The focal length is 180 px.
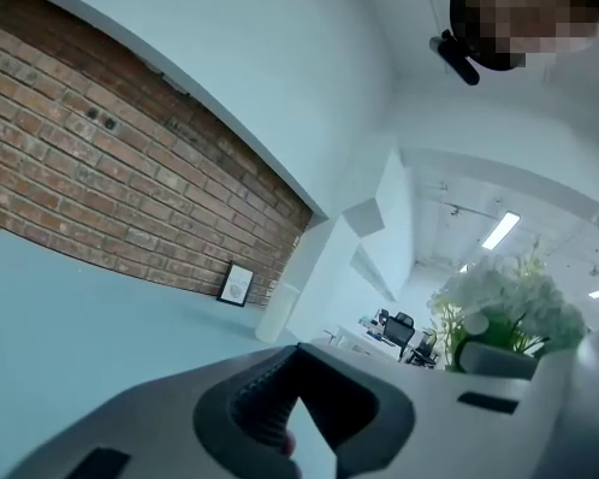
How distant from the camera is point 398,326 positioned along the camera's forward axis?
2384 millimetres

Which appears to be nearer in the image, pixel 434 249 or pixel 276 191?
pixel 276 191

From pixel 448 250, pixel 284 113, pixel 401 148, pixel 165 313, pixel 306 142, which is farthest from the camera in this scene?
pixel 448 250

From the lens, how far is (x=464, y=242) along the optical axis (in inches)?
127.97

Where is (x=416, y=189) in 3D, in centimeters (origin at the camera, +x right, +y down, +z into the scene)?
(195.7, -86.1, 272.4)

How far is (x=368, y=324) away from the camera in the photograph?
9.499 ft

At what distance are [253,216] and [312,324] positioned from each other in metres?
0.849

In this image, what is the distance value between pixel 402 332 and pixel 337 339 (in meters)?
1.532

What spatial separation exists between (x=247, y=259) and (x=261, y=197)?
0.322 m

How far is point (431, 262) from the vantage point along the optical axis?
452.9 centimetres

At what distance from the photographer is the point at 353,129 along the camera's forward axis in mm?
1043

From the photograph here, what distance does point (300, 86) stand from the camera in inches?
26.71

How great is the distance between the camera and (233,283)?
84.2 cm

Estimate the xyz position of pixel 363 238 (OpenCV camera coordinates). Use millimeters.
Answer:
(558, -9, 1533)

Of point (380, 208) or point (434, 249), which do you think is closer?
point (380, 208)

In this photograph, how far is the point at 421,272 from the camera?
4.585m

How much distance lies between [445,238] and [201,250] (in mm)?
4748
